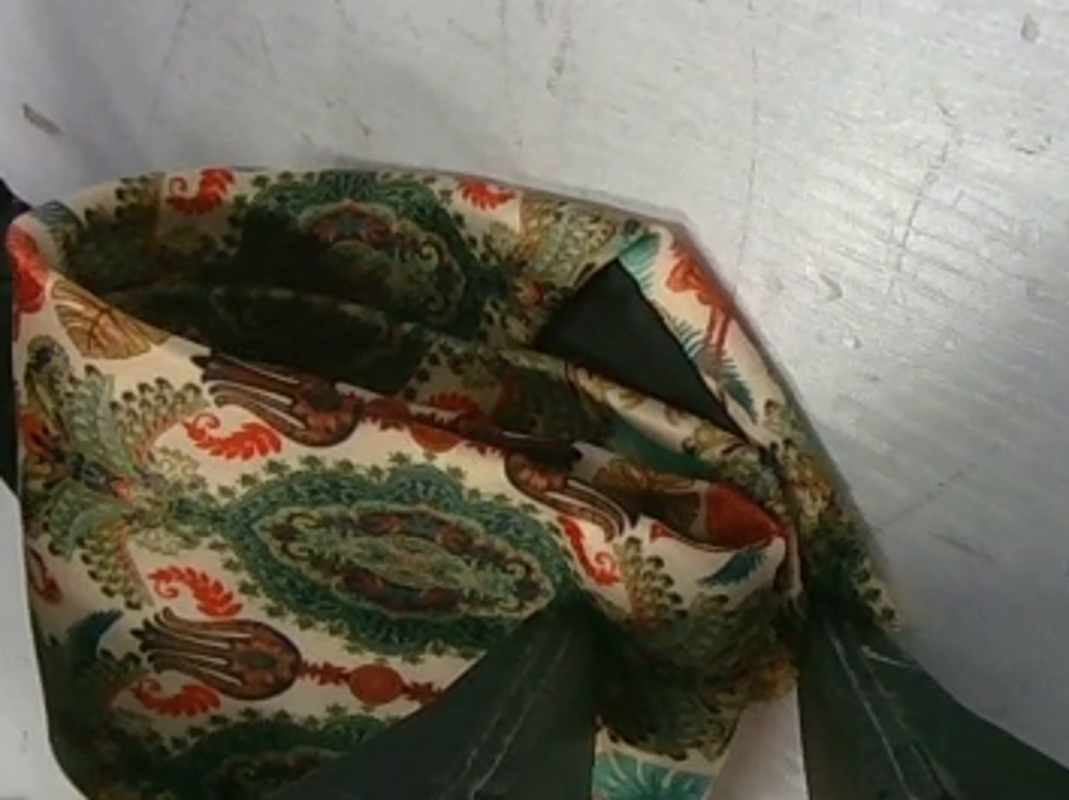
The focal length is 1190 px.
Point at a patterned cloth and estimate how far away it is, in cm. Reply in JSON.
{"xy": [312, 472], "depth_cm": 13.9}
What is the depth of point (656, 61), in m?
0.136
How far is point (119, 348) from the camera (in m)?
0.137
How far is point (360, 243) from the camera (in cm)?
15.4
